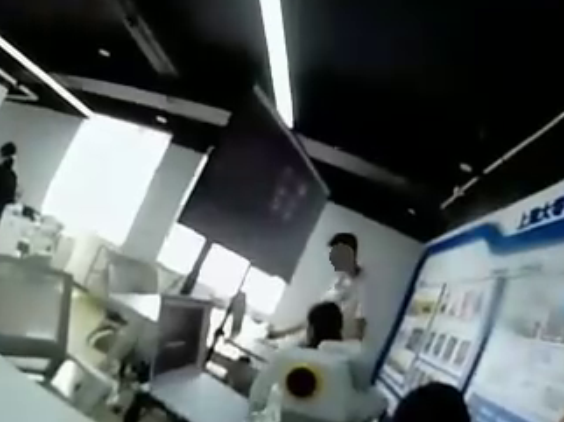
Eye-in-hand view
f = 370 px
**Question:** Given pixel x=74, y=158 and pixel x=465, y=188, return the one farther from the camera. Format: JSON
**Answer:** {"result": "pixel x=74, y=158"}

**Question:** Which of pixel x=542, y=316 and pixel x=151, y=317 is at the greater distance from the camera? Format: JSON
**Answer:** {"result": "pixel x=151, y=317"}

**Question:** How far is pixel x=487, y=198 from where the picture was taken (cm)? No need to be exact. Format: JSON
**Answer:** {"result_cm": 296}

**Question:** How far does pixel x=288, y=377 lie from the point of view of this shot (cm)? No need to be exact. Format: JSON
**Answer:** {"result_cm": 24}

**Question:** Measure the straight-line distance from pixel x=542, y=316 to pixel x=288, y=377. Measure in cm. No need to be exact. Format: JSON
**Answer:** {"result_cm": 193}

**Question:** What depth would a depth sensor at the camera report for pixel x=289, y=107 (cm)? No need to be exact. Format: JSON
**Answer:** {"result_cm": 279}

